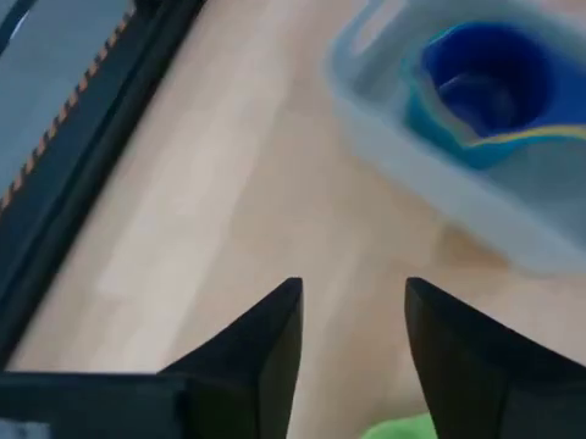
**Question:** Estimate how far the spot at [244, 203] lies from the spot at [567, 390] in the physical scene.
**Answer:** around 9.9 inches

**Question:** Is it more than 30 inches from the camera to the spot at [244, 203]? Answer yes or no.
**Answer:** no

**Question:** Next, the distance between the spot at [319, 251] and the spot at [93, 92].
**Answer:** around 8.2 inches

